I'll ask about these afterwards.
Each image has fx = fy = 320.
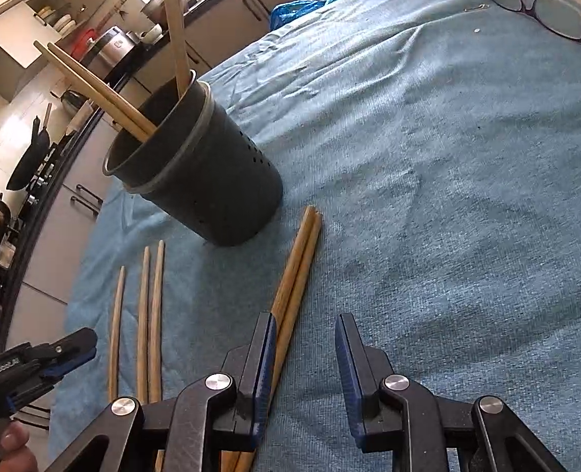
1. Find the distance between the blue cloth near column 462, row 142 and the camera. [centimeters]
Roughly 16 cm
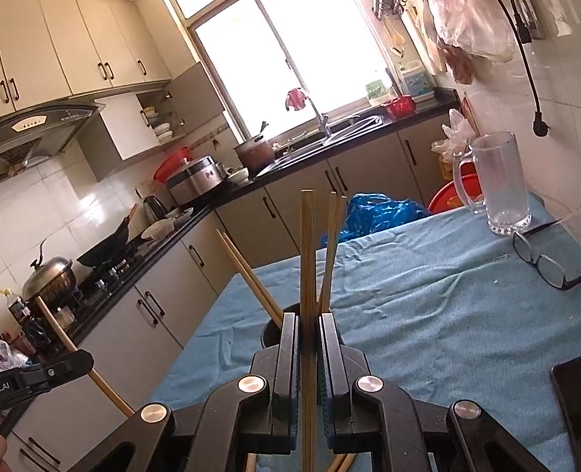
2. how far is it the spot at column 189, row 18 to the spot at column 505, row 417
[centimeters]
Roughly 263 cm
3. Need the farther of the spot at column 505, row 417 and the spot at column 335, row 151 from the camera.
The spot at column 335, row 151
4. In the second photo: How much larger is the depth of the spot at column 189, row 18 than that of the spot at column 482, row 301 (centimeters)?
Roughly 152 cm
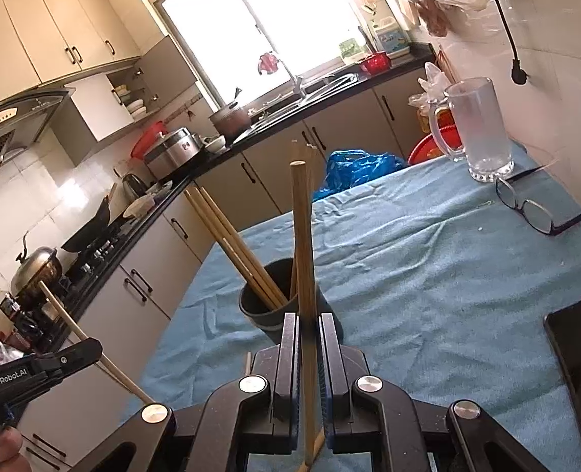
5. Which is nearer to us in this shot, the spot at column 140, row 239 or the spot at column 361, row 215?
The spot at column 361, row 215
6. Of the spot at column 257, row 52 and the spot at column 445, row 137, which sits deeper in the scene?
The spot at column 257, row 52
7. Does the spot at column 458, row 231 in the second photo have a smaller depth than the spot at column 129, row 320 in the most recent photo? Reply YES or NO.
YES
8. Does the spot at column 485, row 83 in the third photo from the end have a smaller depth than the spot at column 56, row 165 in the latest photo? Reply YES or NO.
YES
